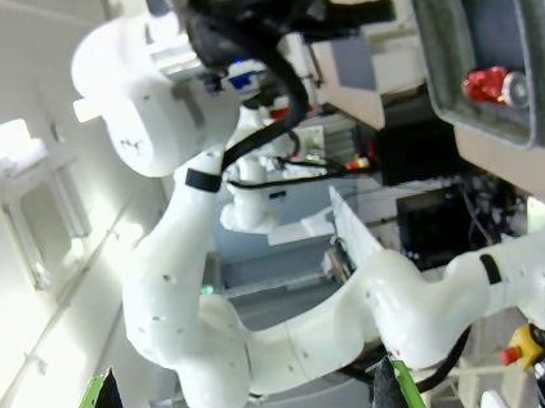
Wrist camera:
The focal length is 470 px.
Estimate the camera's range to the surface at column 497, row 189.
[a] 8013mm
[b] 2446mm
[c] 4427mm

b

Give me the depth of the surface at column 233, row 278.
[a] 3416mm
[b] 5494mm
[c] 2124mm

b

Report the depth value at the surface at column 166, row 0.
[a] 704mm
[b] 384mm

b

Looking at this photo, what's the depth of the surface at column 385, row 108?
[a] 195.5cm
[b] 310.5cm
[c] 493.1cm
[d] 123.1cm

a

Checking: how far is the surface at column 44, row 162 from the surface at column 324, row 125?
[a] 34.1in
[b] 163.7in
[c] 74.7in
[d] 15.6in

c

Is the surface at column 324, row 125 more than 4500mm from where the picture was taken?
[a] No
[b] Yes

a

